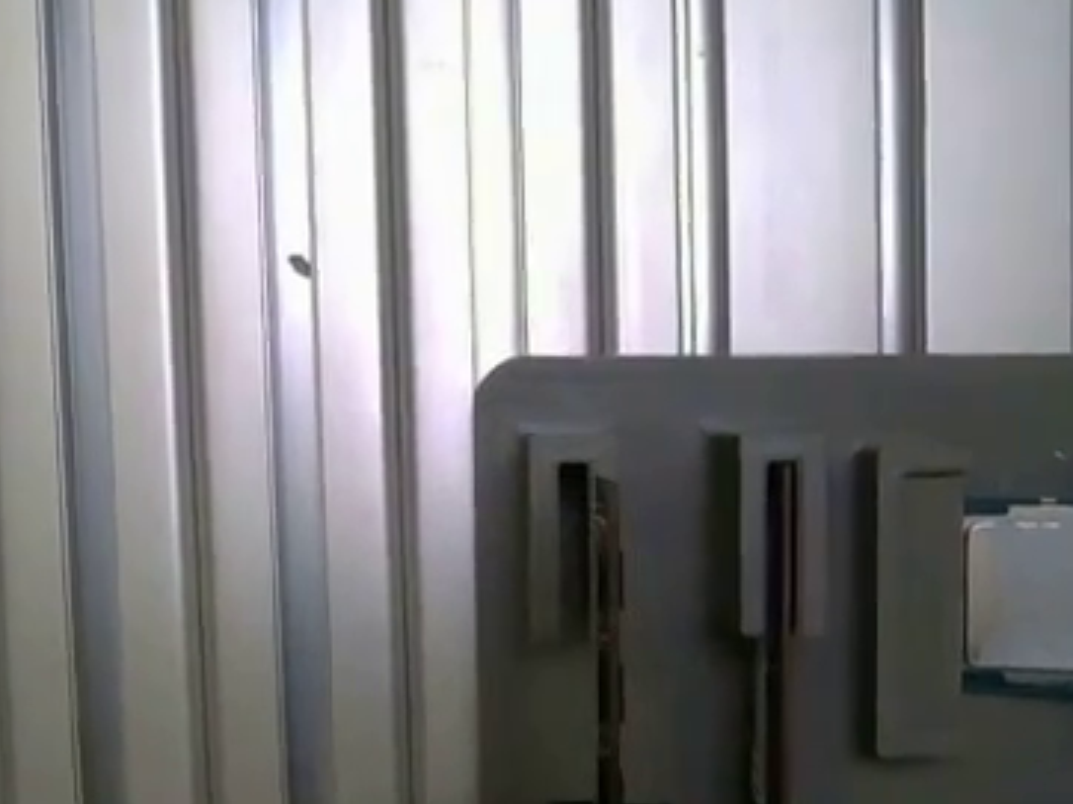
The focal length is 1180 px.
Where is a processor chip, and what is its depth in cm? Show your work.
Location: (1050, 565)
Endpoints: (1058, 499), (1058, 692)
Size in the image = 692 - 499 = 193 px
Physical size ≈ 3.6 cm
Distance = focal length × physical size / size in the image = 1180 × 3.6 / 193 = 22.0 cm
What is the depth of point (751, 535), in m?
0.202
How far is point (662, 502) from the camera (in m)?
0.218
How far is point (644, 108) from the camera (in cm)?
22.3
